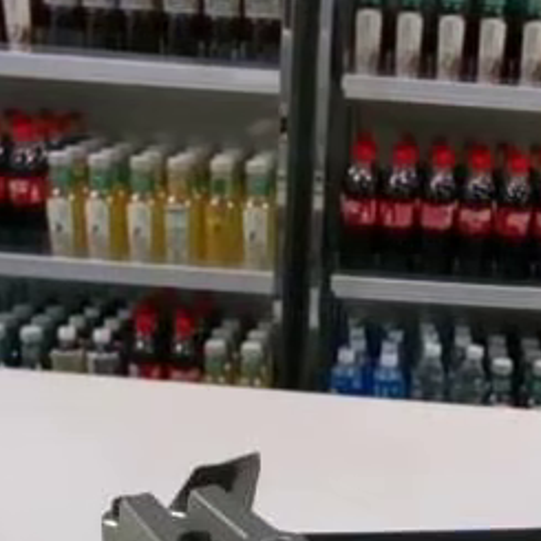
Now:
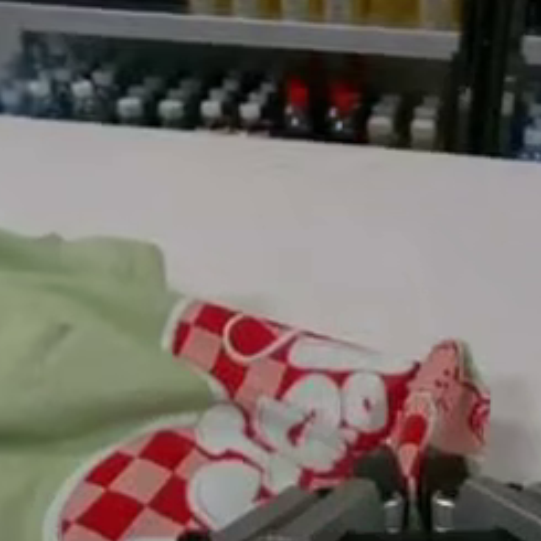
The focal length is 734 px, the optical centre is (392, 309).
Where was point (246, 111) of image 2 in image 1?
[98, 335]
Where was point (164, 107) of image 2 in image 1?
[25, 332]
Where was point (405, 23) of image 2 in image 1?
[233, 265]
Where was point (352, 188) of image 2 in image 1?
[74, 408]
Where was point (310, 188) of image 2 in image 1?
[42, 409]
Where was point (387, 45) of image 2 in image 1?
[217, 282]
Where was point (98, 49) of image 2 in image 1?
out of view
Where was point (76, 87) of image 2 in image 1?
out of view
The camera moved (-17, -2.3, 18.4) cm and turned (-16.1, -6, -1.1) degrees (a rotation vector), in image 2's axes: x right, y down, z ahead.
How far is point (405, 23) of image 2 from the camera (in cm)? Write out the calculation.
In image 1: (233, 265)
Lens distortion: small
With the camera's turn undone = (233, 265) rotated by (16.1, 6, 1.1) degrees = (308, 49)
Shift in x = 308 − 405 = -97 px
Pixels from centre = 308 − 392 = -84 px
Depth = (focal length × move right − pixels from centre × move ahead) / shift = (734 × (-17) − (-84) × 18.4) / (-97) = (-12478 − (-1545.6)) / (-97) = -10932.4 / (-97) = 112.7 cm
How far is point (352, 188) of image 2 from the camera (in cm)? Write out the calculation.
In image 1: (74, 408)
Lens distortion: small
With the camera's turn undone = (74, 408) rotated by (16.1, 6, 1.1) degrees = (161, 195)
Shift in x = 161 − 352 = -191 px
Pixels from centre = 161 − 392 = -231 px
Depth = (focal length × move right − pixels from centre × move ahead) / shift = (734 × (-17) − (-231) × 18.4) / (-191) = (-12478 − (-4250.4)) / (-191) = -8227.6 / (-191) = 43.1 cm
